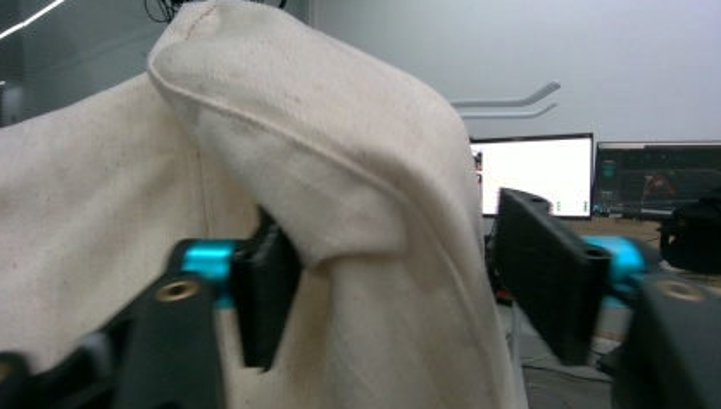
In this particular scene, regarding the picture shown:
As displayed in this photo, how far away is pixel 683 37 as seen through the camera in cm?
202.0

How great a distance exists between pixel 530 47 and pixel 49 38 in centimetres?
275.4

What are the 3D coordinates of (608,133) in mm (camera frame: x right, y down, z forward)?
(1473, -421, 2216)

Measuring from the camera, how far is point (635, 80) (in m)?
2.135

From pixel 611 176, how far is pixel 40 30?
2.833 m

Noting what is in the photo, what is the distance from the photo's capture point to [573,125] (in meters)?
2.304

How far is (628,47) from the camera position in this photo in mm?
2140

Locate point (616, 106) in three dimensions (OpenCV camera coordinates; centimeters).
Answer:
(150.3, -57.7, 218.5)

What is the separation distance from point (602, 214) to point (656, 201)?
189mm

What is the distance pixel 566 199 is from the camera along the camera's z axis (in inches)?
60.97

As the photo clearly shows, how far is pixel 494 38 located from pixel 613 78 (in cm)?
76.3

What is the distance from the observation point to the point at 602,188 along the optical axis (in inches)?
62.23

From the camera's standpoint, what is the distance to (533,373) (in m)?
1.784

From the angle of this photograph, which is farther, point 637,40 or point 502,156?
point 637,40

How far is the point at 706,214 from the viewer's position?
3.780 ft

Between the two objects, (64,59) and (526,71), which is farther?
(526,71)
